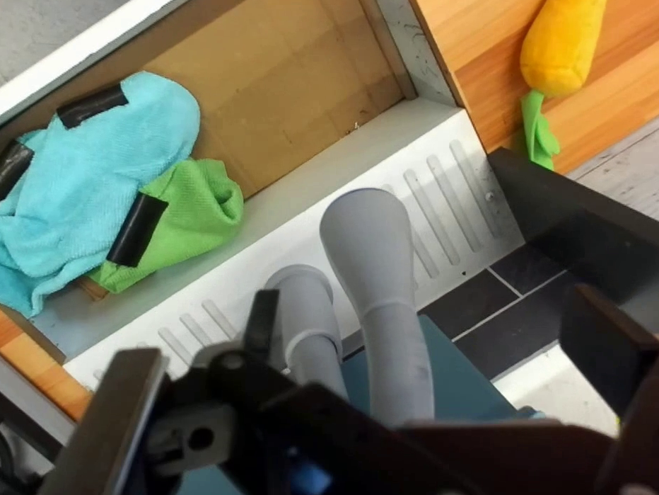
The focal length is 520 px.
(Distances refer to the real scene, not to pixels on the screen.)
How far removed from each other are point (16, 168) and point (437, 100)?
308mm

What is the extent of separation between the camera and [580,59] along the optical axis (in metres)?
0.31

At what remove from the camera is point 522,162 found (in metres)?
0.33

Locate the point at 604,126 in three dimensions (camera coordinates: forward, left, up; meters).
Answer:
(0.365, -0.195, 0.086)

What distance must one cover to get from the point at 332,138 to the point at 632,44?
0.22 m

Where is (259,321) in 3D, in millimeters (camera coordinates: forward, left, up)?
(132, 18, -19)

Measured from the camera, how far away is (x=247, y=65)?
0.39m

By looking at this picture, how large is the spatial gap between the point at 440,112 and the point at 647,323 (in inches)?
7.31

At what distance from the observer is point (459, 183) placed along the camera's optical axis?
364mm

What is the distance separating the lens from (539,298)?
0.34m

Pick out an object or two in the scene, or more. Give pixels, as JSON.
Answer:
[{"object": "grey faucet", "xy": [371, 255]}]

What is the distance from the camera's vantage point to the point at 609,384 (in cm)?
12.8

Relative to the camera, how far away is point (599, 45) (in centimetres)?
34.1

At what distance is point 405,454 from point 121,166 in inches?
13.21

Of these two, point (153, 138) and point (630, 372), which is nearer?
point (630, 372)

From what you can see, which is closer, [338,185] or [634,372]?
[634,372]

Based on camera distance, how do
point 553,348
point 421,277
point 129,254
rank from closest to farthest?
point 553,348 < point 129,254 < point 421,277

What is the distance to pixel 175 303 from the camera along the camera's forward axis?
364mm
